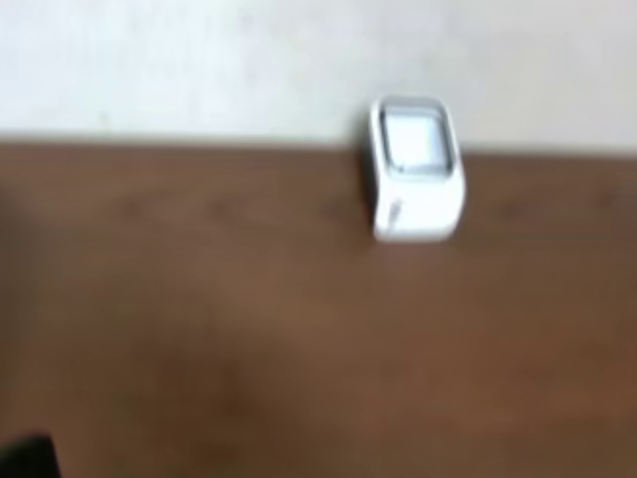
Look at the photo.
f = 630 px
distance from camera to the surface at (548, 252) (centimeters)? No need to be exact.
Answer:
65 centimeters.
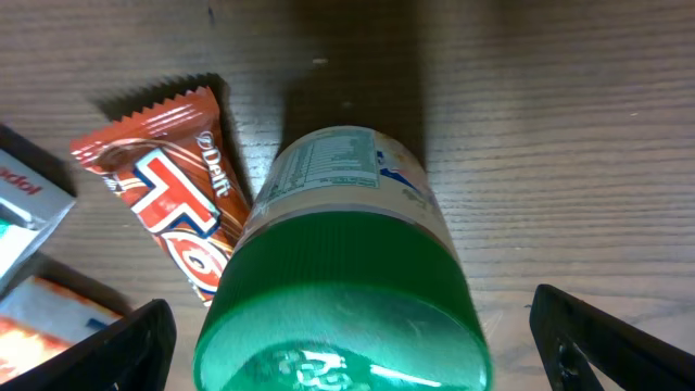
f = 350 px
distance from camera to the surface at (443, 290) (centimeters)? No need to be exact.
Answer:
7 centimeters.
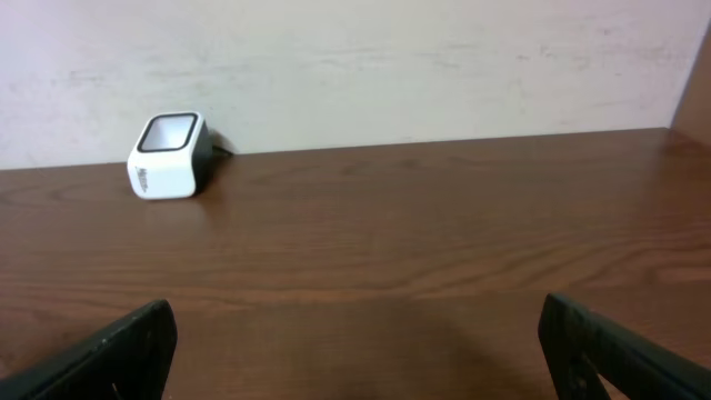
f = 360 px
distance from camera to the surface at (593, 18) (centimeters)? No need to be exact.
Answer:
52 centimeters.
